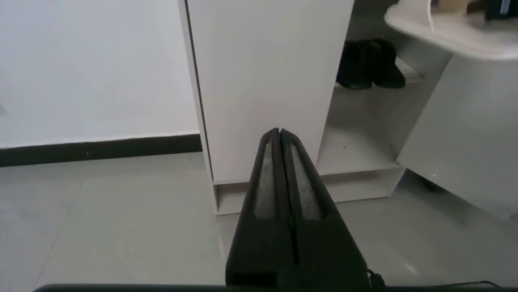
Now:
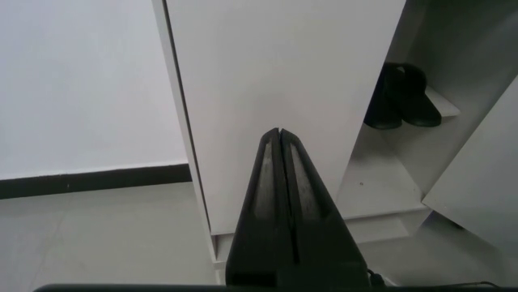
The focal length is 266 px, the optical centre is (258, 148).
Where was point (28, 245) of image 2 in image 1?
[56, 201]
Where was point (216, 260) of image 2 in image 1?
[218, 212]
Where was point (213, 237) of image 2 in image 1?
[217, 187]
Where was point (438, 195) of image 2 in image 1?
[407, 151]
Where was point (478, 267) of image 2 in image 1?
[445, 219]
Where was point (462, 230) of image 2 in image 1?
[434, 191]
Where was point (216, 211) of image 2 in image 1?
[220, 156]
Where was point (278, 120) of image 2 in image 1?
[270, 73]
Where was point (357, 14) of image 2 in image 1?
out of view
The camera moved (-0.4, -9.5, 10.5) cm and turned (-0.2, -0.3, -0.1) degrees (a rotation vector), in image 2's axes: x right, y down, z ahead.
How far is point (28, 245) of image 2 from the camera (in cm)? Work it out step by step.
Match in image 1: (56, 201)
Lens distortion: small
With the camera's turn undone = (56, 201) rotated by (0.2, 0.3, 0.1) degrees = (58, 199)
Parallax in y = 199 - 245 = -46 px
Pixels from centre = 199 - 148 = 51 px
Depth = (focal length * move down - pixels from centre * move ahead) / parallax = (266 * (-9.5) - 51 * 10.5) / (-46) = (-2527 - 535.5) / (-46) = -3062.5 / (-46) = 66.6 cm
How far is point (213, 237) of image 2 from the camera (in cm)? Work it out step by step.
Match in image 1: (217, 187)
Lens distortion: small
With the camera's turn undone = (217, 187) rotated by (0.2, 0.3, 0.1) degrees = (218, 186)
Parallax in y = 186 - 237 = -51 px
Pixels from centre = 186 - 148 = 38 px
Depth = (focal length * move down - pixels from centre * move ahead) / parallax = (266 * (-9.5) - 38 * 10.5) / (-51) = (-2527 - 399) / (-51) = -2926 / (-51) = 57.4 cm
